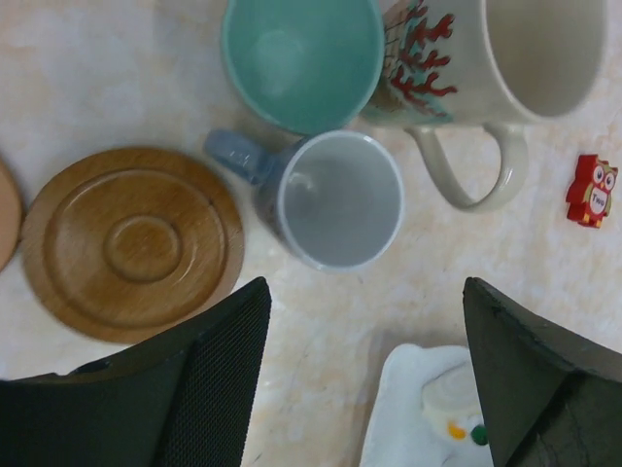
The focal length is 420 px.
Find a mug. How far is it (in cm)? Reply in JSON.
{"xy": [352, 224], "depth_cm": 23.0}
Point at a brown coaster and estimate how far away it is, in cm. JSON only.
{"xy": [134, 247], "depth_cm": 23.2}
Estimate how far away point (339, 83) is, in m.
0.248
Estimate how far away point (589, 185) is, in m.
0.427
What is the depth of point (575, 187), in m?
0.435
